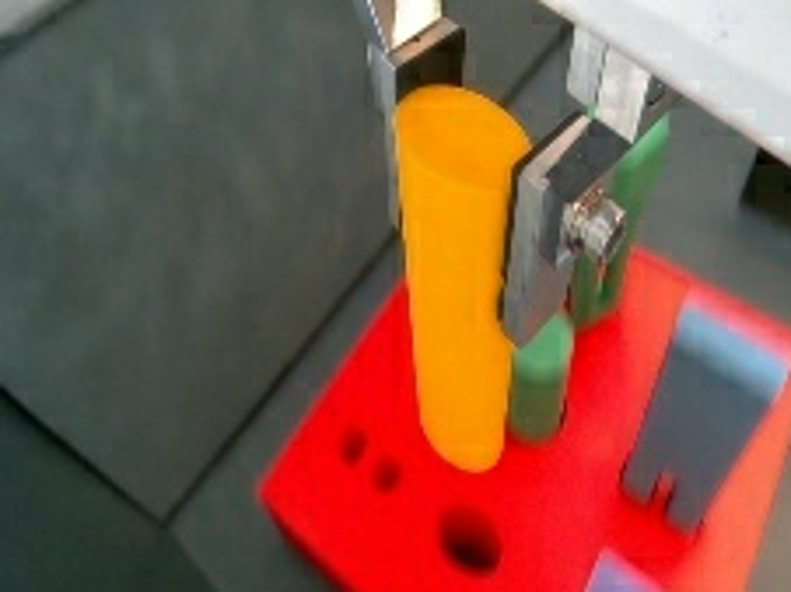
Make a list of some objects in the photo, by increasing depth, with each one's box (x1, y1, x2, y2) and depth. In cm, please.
blue-gray block: [623, 301, 791, 532], 20.7 cm
green plastic block: [508, 312, 574, 441], 26.2 cm
green plastic block: [570, 116, 668, 329], 31.3 cm

